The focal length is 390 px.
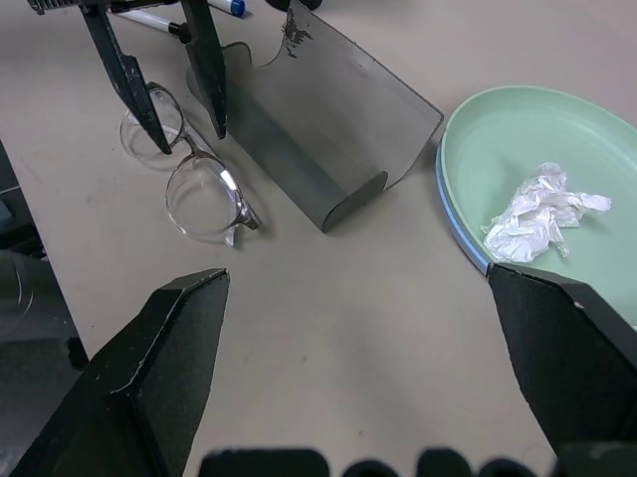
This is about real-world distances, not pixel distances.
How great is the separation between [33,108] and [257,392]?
0.227m

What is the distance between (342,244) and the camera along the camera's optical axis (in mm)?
234

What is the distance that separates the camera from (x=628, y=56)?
0.381 m

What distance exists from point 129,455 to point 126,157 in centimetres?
21.8

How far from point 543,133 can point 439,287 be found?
0.547 feet

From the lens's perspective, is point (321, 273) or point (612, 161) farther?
point (612, 161)

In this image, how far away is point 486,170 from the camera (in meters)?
0.272

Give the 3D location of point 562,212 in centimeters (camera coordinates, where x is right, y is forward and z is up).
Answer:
(15.9, 24.8, 1.7)

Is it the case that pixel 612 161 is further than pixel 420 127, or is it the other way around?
pixel 612 161

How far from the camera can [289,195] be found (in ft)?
0.801

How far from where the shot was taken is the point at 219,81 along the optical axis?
0.218m

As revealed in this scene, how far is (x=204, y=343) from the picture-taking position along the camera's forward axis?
0.087m

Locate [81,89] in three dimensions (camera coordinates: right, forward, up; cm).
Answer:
(-15.6, 26.0, 10.0)

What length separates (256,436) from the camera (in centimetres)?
18.1

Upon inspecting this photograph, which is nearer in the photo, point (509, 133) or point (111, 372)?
point (111, 372)

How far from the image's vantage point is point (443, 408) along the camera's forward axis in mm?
199

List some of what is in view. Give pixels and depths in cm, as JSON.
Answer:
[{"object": "white marker", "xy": [152, 19], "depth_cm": 29.4}, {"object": "light blue plate", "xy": [453, 214], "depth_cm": 23.5}]

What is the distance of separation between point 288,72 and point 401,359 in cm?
19.8
